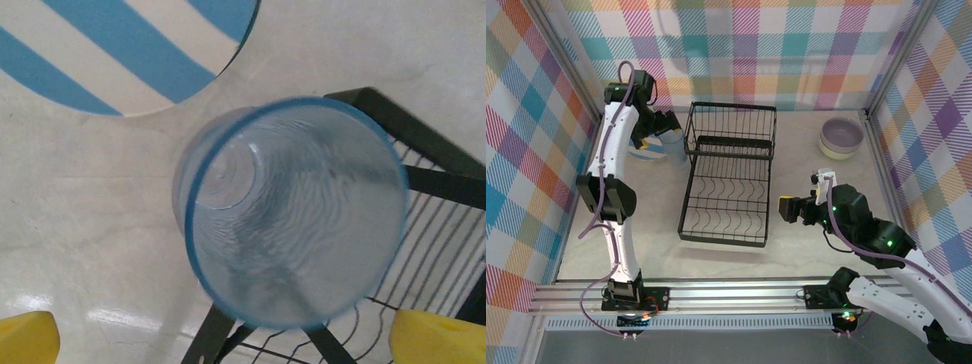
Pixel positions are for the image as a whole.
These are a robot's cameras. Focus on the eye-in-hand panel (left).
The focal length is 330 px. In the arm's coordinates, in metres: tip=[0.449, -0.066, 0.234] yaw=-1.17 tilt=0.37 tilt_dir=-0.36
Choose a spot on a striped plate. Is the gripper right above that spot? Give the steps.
Striped plate: at (116, 51)
Going straight down, the gripper lands at: (160, 199)
Gap right in the picture ~ -0.029 m
Gap up in the picture ~ 0.113 m
Picture right, in the arm's axes = (cos(yaw), sin(yaw)) = (cos(-1.17), sin(-1.17)) = (0.390, -0.921)
Picture up, in the arm's axes = (-sin(yaw), cos(yaw)) = (0.921, 0.390)
Move = gap right * picture right + gap up * picture up = -0.029 * (0.390, -0.921) + 0.113 * (0.921, 0.390) = (0.093, 0.071) m
New position = tip + move = (0.449, -0.066) + (0.093, 0.071) = (0.542, 0.005) m
Distance to move = sqrt(0.093**2 + 0.071**2) = 0.117 m
Lined up (within 0.02 m)? 0.117 >= 0.02, so no
